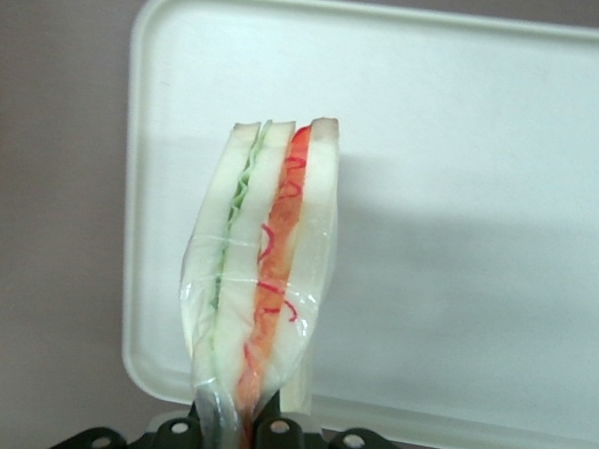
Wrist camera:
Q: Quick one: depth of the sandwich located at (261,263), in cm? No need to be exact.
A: About 15 cm.
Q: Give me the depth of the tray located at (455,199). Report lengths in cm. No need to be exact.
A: About 27 cm.
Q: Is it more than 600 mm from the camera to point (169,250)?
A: No.
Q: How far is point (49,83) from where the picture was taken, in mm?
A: About 275 mm.
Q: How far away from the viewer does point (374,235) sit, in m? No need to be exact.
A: About 0.28 m.
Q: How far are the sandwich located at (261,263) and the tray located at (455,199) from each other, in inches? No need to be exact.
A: About 7 in.
